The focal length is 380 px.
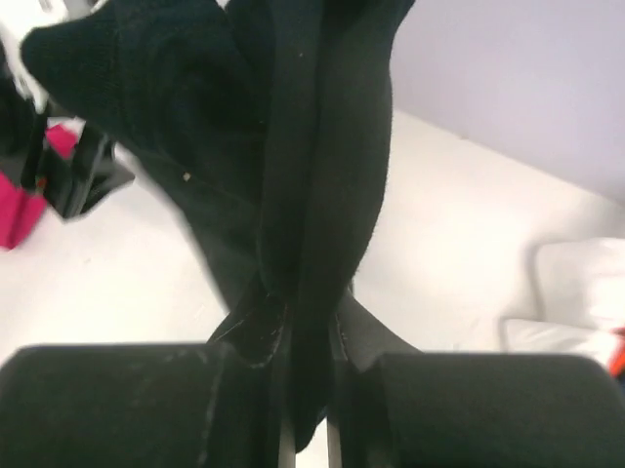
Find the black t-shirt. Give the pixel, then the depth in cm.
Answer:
(292, 146), 10.1 cm

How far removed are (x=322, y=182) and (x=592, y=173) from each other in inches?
21.95

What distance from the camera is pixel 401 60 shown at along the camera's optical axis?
1.637 ft

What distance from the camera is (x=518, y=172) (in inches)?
21.97

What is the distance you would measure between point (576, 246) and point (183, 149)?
47.7cm

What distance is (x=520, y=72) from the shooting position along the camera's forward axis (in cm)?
42.5

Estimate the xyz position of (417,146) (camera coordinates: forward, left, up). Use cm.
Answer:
(58.2, -15.9, 14.1)

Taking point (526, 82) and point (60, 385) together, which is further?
point (526, 82)

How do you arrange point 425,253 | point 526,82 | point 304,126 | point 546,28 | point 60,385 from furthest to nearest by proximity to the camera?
point 425,253 > point 526,82 > point 546,28 > point 304,126 > point 60,385

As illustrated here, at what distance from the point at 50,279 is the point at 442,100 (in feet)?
2.035

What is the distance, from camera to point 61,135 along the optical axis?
584mm

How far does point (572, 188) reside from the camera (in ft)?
1.796

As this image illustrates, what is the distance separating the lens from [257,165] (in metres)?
0.136

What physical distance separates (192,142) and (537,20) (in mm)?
387

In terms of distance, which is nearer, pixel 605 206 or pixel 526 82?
pixel 526 82

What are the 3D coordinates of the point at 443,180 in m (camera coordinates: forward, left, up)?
(0.559, -0.191, 0.086)

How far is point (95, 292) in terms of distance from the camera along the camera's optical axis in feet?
1.783

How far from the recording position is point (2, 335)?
534 mm
